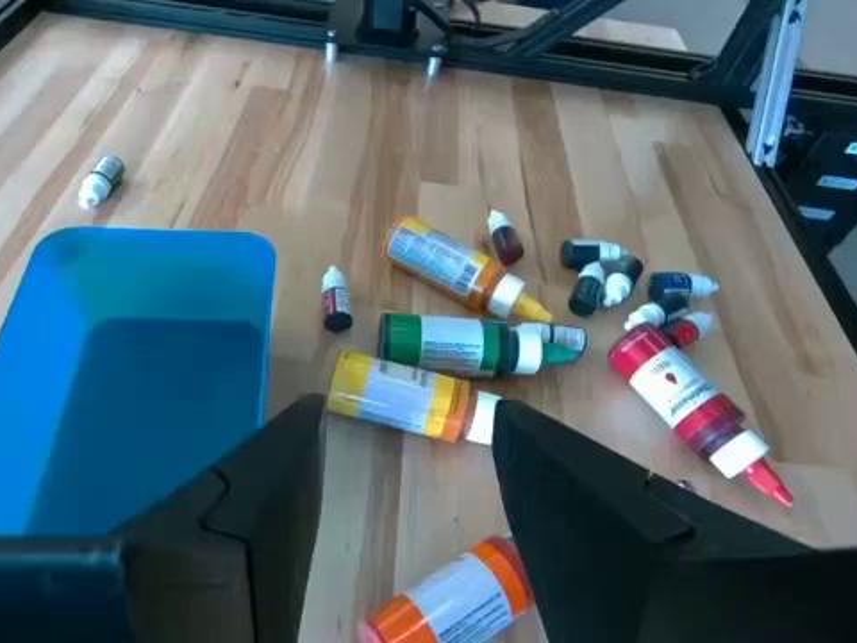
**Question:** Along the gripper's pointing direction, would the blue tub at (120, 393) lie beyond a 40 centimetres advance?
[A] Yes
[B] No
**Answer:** B

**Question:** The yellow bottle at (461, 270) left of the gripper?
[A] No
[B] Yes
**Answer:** A

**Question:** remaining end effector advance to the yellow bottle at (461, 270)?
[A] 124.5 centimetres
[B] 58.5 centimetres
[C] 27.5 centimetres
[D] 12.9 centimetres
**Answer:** C

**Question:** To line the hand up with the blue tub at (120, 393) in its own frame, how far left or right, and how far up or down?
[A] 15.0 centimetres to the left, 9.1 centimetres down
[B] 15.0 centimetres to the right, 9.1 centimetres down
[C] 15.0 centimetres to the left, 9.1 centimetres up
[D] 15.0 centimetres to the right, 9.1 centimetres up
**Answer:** A

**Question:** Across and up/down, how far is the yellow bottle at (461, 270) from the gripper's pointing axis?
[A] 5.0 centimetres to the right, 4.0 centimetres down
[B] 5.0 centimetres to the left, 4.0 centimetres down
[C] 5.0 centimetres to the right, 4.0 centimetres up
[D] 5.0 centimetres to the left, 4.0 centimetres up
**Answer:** A

